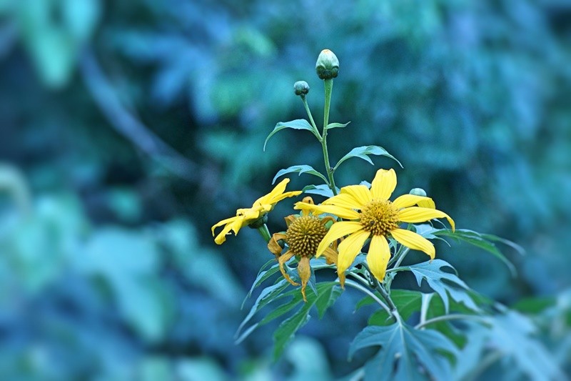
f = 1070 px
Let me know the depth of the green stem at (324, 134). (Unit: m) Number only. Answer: 0.675
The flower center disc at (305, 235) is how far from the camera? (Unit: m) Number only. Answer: 0.672
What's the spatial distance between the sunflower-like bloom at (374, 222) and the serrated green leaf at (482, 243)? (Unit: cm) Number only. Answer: 11.7
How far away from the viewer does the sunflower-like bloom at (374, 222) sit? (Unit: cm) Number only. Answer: 66.7
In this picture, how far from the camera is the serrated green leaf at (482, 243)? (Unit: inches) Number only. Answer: 29.5
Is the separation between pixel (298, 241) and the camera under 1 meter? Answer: Yes
